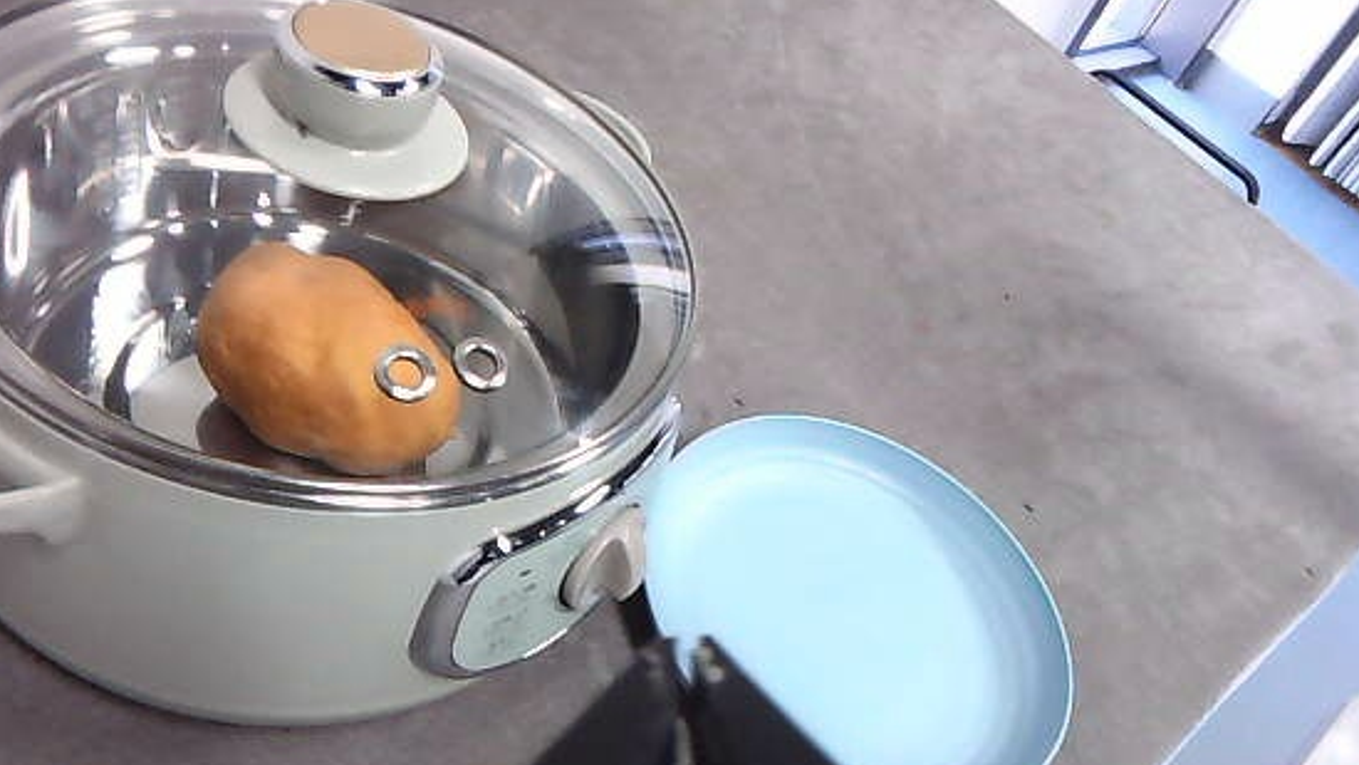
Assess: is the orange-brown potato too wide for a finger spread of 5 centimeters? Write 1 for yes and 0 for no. 1
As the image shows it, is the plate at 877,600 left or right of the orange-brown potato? right
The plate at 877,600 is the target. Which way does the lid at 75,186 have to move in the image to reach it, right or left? right
